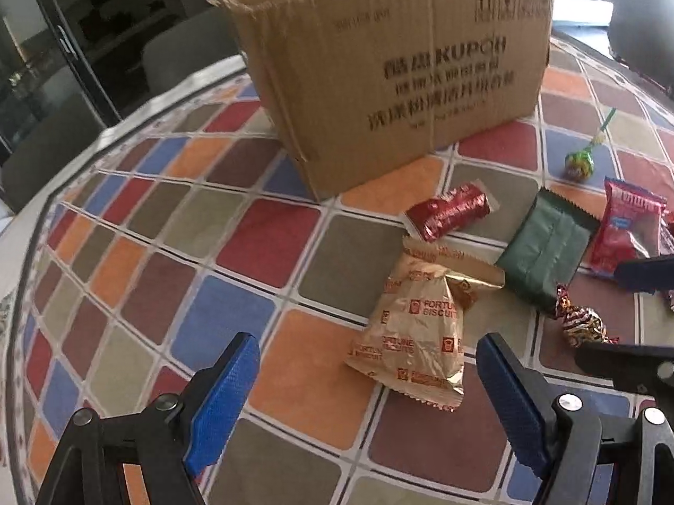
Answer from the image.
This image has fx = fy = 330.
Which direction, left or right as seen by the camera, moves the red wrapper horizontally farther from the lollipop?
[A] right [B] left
B

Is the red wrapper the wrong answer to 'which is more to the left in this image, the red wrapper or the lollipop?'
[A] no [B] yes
A

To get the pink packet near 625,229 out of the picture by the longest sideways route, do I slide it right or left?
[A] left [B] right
A

